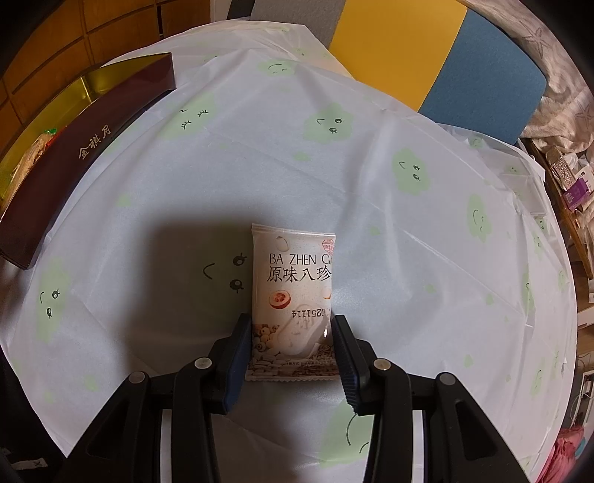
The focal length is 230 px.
the white nut packet seen at <291, 341> z distance from camera (cm): 10.3
the white nut packet seen at <291, 341> real width (cm): 3.9
